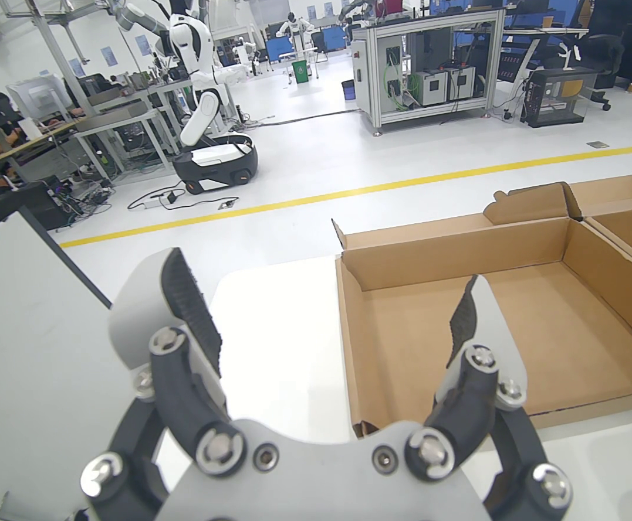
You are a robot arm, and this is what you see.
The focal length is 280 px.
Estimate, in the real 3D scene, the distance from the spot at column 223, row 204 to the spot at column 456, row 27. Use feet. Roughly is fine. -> 10 ft
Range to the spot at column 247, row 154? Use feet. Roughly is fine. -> 8 ft
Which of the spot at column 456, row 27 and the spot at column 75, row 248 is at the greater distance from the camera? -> The spot at column 456, row 27
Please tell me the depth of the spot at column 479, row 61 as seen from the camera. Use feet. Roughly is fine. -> 9 ft
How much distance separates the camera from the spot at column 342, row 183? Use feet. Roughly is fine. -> 7 ft
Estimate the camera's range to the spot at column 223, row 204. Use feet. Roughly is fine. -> 8 ft
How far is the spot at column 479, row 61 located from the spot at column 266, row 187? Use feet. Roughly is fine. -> 8 ft
